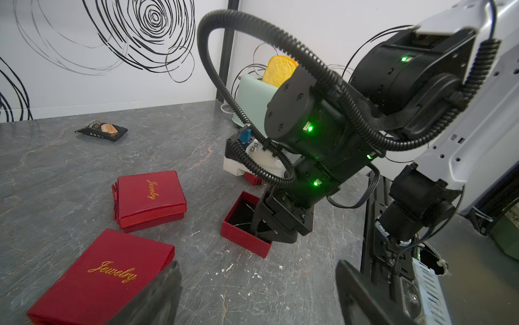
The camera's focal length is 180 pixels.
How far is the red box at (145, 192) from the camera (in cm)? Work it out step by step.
Real size ≈ 8.4 cm
Edges: (141, 174), (153, 225)
Apparent size = √((153 - 141)² + (225 - 174)²) = 52 px
Depth = focal length · real size / apparent size = 180 · 8.4 / 52 = 29.1 cm
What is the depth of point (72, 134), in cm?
39.6
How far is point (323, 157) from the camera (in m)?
0.167
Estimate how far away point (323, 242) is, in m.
0.339
